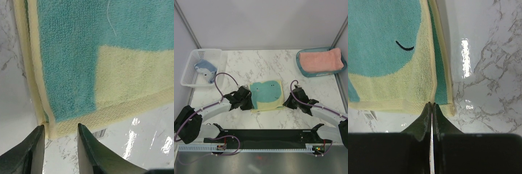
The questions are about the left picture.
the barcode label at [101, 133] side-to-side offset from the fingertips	4.1 cm to the right
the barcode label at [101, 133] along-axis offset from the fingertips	2.8 cm
